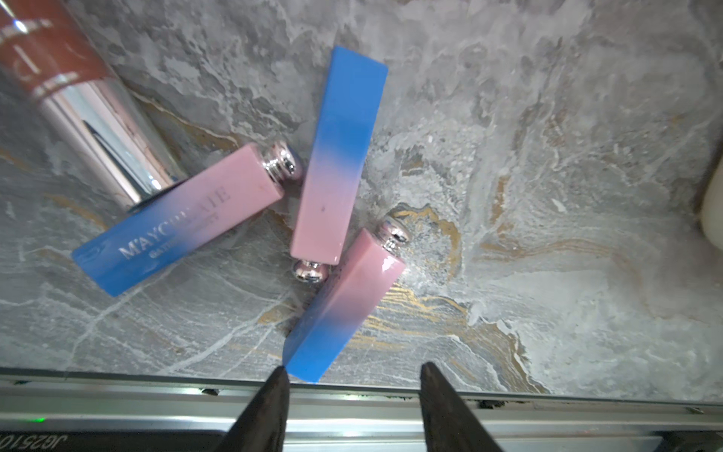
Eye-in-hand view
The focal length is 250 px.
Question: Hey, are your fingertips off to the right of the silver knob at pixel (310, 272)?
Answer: Yes

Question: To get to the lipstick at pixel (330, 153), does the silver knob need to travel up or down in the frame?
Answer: up

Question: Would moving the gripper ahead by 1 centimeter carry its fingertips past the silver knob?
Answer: No

